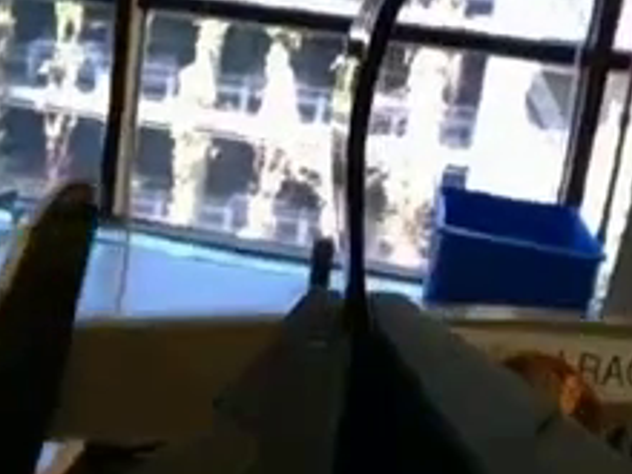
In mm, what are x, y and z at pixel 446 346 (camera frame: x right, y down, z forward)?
(12, 10, 90)

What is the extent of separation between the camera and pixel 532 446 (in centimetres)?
7.0

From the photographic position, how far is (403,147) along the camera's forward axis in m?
3.10

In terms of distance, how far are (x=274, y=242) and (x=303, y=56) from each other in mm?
654

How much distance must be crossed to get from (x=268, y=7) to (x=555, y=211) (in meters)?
1.12

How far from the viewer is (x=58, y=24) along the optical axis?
307.8 centimetres

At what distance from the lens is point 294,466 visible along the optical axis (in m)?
0.07

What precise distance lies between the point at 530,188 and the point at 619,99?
0.40 meters

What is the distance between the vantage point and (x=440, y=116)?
305.1 centimetres

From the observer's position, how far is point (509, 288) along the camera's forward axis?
2.59 m

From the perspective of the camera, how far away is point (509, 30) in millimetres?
2929

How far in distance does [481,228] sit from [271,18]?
96.8 cm

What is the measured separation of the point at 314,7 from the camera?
9.875ft

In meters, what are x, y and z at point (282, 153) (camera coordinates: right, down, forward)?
(-0.116, -0.286, 3.162)

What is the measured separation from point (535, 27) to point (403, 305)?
2969 millimetres

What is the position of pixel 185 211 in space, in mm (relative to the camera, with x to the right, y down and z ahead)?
(-462, -93, 3250)

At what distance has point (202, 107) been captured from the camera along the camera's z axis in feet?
10.32
